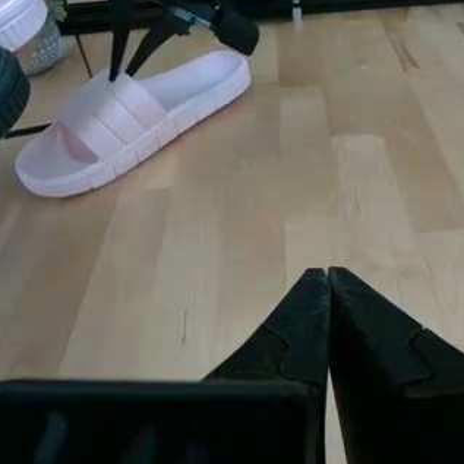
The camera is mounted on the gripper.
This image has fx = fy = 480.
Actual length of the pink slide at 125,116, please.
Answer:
24.0 centimetres
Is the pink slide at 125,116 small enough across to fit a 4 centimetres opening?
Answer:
no
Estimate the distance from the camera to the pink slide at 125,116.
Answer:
40.9 centimetres
